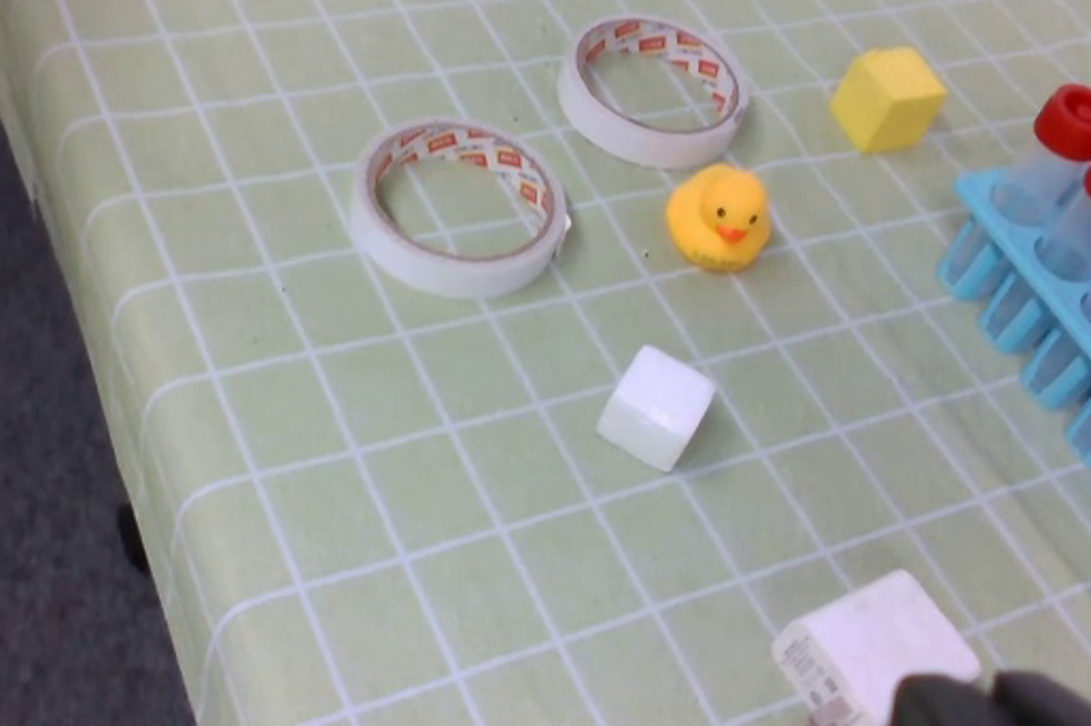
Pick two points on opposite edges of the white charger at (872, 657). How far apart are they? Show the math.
Actual size ~ 6.1 cm
Endpoints: (803, 702), (943, 613)
Apparent size = sqrt((943 - 803)**2 + (702 - 613)**2) = 166 px
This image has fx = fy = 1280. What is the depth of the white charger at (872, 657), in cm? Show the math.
Distance = focal length * actual size / apparent size = 1280 * 6.1 / 166 = 47.0 cm
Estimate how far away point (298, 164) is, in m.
0.578
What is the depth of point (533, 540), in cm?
48.3
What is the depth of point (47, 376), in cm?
140.6
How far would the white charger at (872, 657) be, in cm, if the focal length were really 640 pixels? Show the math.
Distance = focal length * actual size / apparent size = 640 * 6.1 / 166 = 23.5 cm
